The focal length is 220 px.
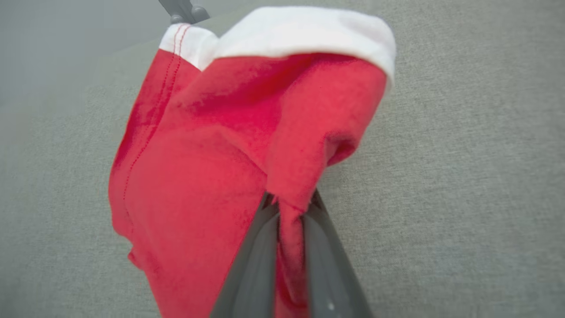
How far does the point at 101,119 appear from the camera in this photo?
0.259m

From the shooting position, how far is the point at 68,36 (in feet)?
1.993

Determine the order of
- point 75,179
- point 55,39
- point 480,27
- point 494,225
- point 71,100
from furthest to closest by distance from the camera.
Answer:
point 55,39, point 71,100, point 75,179, point 480,27, point 494,225

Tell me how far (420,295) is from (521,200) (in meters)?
0.085

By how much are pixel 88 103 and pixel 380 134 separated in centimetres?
36.2

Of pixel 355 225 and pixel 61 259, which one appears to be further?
pixel 61 259

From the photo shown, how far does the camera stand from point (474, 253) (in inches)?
4.83

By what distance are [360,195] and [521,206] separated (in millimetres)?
95

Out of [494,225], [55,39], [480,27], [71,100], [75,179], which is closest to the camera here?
[494,225]

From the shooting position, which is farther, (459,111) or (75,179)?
(75,179)

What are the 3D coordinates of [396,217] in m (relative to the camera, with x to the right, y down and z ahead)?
(0.074, 0.038, 0.139)

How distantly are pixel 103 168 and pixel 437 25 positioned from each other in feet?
1.162

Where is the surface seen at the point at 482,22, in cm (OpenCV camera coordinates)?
(17.6, -11.9, 18.0)

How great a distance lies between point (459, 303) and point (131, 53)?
17.79 inches

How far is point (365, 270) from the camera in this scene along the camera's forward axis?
134mm

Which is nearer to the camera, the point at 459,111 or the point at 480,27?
the point at 459,111

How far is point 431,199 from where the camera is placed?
13.8 centimetres

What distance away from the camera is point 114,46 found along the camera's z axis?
0.651 m

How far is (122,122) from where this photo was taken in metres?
0.243

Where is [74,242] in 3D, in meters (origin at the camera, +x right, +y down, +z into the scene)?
(-0.199, 0.081, 0.199)

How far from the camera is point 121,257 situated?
0.180 m

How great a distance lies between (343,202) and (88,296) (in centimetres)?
22.9

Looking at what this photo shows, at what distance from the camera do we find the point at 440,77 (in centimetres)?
16.8
